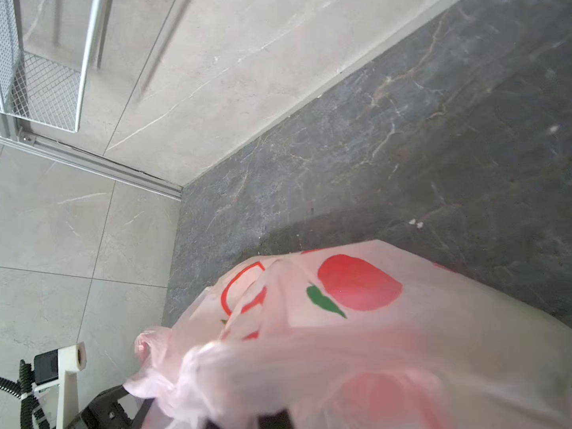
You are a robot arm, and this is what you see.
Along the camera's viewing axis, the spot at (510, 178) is twenty-four centimetres out.
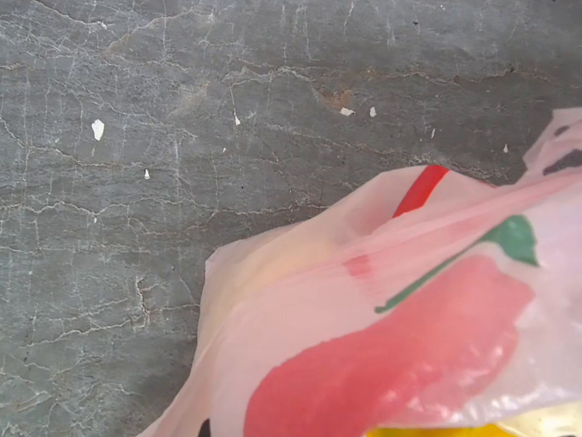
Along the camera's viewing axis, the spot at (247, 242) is eighteen centimetres out.
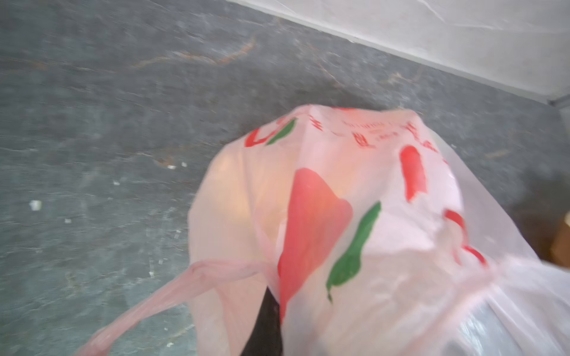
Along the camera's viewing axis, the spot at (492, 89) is forty-five centimetres out.
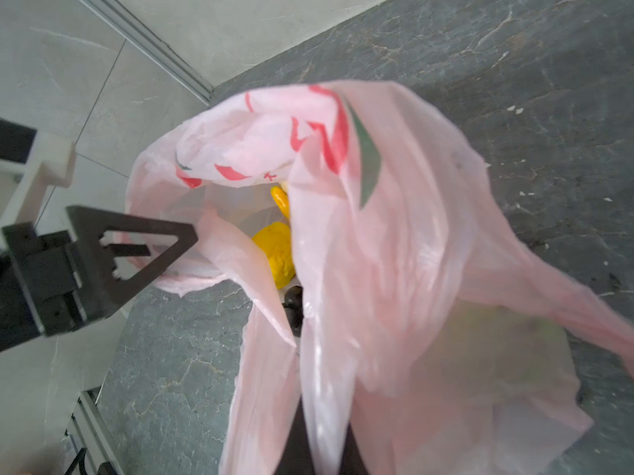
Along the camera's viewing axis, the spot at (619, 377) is fifteen centimetres out.
